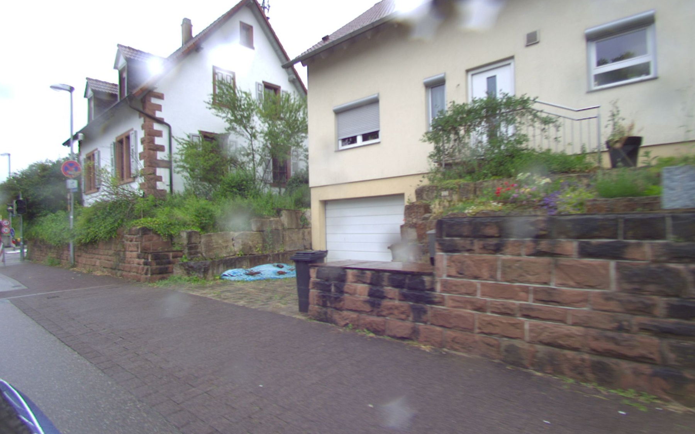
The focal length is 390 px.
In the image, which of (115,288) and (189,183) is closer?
(115,288)

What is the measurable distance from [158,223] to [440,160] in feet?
24.1

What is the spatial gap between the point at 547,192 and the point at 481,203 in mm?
997

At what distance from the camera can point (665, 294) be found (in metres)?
3.13

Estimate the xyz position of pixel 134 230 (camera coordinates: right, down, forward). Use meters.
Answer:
(-5.60, 0.36, 9.96)

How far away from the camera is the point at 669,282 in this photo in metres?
3.06

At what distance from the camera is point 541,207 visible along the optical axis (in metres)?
5.66

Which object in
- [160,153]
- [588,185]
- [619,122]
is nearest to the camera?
[588,185]

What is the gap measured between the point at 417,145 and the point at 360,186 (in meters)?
2.10

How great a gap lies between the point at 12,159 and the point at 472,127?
1609 inches

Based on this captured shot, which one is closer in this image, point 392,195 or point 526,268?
point 526,268

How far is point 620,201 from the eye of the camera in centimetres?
504

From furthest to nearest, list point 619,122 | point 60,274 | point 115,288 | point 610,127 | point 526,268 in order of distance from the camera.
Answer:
1. point 60,274
2. point 115,288
3. point 610,127
4. point 619,122
5. point 526,268

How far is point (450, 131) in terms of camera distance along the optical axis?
8.33 metres

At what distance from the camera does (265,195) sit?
1311cm

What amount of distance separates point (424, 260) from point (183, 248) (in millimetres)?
6417

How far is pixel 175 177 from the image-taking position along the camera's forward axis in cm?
1507

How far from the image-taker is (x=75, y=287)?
8.98 m

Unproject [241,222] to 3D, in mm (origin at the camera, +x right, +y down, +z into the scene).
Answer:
(-3241, 168, 11692)

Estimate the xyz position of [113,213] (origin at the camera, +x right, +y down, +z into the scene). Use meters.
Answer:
(-6.95, -0.10, 11.18)

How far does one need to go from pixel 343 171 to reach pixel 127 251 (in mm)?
6378

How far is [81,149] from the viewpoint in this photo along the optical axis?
20612mm

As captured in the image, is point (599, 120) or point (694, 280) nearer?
point (694, 280)
